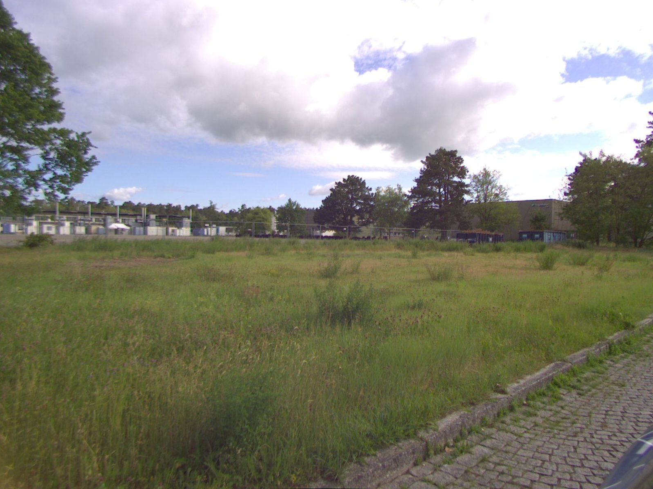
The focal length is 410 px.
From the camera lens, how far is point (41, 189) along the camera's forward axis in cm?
2036

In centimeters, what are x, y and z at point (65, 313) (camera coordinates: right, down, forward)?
(-362, 91, 560)

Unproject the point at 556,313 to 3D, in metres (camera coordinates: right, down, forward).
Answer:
(3.92, 1.12, 6.92)

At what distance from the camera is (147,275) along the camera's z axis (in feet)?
36.2

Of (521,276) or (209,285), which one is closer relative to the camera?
(209,285)

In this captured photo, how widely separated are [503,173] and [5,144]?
76.0 m

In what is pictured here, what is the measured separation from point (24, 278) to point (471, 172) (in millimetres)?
78871

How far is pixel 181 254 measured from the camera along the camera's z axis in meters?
19.8

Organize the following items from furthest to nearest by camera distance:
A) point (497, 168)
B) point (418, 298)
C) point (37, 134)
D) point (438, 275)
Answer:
point (497, 168) > point (37, 134) > point (438, 275) > point (418, 298)

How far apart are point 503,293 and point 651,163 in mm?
40256

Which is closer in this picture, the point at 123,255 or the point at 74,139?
the point at 123,255

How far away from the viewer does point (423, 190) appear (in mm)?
79186

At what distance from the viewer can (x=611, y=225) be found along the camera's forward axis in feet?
131

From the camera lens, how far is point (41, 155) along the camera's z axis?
20.4 metres

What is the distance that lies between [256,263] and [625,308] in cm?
1228

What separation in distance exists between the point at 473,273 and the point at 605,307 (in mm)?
7779

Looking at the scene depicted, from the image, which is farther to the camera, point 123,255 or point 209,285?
point 123,255

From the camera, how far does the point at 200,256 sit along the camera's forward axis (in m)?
19.5

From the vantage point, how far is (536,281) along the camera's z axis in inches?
488

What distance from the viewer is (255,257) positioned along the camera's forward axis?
66.7ft

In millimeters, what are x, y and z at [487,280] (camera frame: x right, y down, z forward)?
(4991, 1058, 12542)

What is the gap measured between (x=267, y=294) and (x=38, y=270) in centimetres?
836

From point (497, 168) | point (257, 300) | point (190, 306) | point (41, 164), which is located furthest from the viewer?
point (497, 168)
